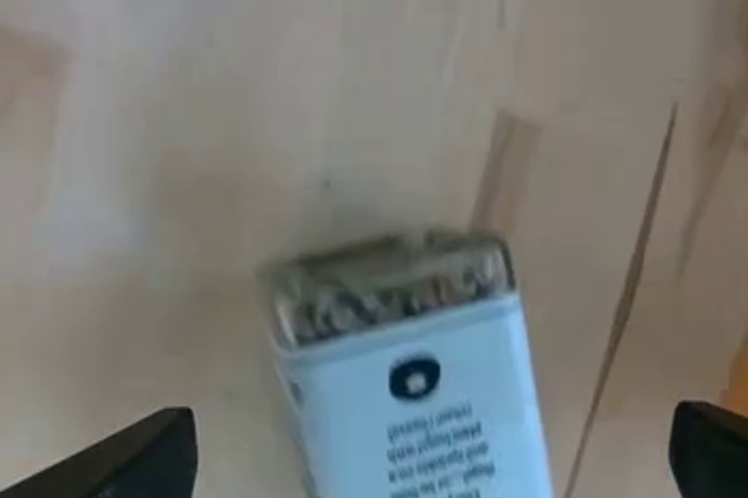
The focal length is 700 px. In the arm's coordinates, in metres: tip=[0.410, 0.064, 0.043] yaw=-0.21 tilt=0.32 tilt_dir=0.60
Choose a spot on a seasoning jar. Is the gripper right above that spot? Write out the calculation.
Seasoning jar: pixel (396, 307)
Spot straight below the gripper: (438, 428)
Error right in the image ≈ -0.007 m
Error up in the image ≈ 0.020 m
Image right, in the arm's axes = (cos(yaw), sin(yaw)) = (cos(-0.21), sin(-0.21)) = (0.978, -0.208)
Image up, in the arm's axes = (-sin(yaw), cos(yaw)) = (0.208, 0.978)
Move = error right * image right + error up * image up = -0.007 * (0.978, -0.208) + 0.020 * (0.208, 0.978) = (-0.003, 0.021) m
Target = tip + move = (0.410, 0.064) + (-0.003, 0.021) = (0.407, 0.085) m
Distance to move = sqrt((-0.003)^2 + 0.021^2) = 0.021 m
Lined up (within 0.02 m)? 0.021 >= 0.02, so no
